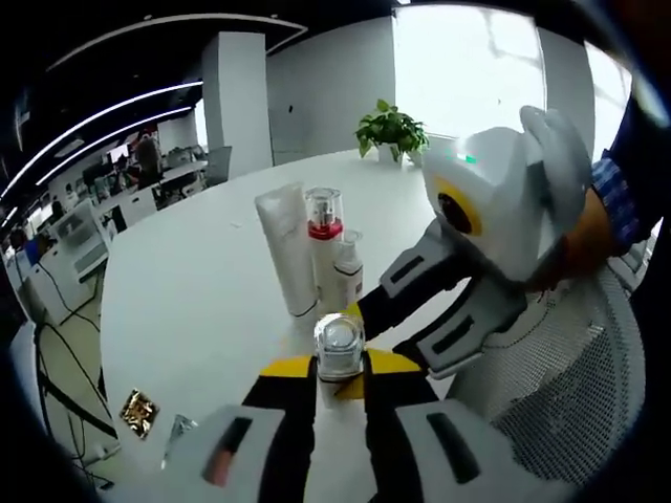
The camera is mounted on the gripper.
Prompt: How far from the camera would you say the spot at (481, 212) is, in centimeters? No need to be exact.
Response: 7

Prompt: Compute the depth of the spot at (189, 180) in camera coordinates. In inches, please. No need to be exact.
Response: 90

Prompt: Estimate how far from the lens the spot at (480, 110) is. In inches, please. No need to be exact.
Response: 62

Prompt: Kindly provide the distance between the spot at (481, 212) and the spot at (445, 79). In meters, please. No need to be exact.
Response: 2.64

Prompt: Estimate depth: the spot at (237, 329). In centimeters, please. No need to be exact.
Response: 28

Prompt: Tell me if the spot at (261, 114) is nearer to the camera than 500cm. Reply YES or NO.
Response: YES

